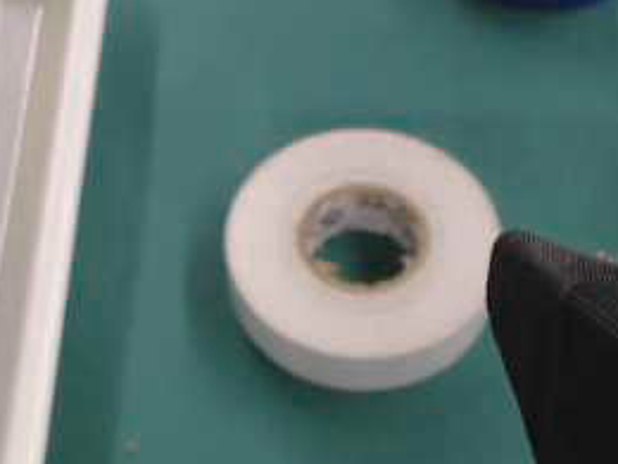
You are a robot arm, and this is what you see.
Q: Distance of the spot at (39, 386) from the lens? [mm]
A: 367 millimeters.
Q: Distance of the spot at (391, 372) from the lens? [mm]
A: 407 millimeters.
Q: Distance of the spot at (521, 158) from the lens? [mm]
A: 460 millimeters.
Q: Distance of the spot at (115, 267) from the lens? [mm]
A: 434 millimeters.
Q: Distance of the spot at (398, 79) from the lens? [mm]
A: 476 millimeters.
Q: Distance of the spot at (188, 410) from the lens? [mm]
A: 410 millimeters.
